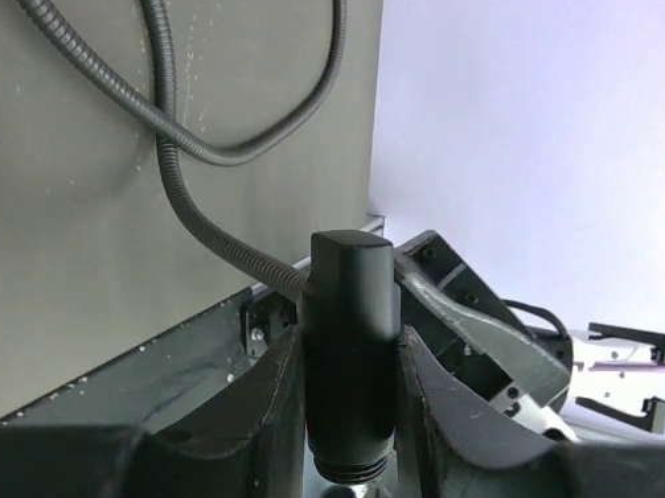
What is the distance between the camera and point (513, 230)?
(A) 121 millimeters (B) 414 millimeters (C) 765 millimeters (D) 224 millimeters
C
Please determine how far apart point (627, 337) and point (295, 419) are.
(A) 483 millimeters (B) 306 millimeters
A
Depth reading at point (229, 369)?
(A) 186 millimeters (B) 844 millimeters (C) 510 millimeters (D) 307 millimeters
C
